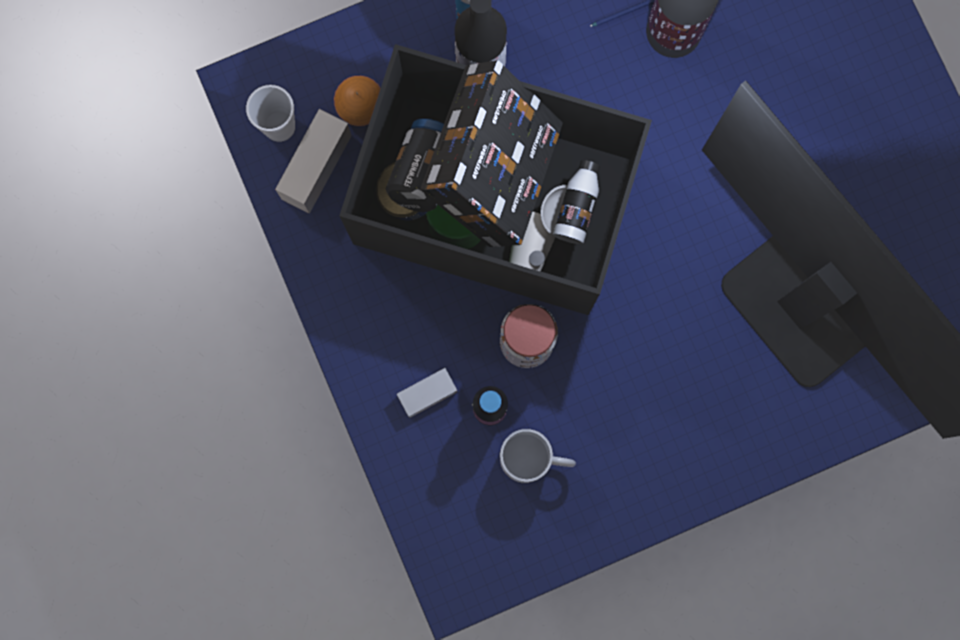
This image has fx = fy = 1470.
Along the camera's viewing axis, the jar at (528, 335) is 2.1 m out.
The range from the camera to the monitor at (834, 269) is 2.0 m.
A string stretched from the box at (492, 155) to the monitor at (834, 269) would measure 0.5 m.
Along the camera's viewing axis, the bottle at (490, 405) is 2.1 m out.
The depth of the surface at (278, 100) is 2.2 m.
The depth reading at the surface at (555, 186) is 2.3 m.
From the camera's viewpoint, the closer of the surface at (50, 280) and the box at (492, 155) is the box at (492, 155).
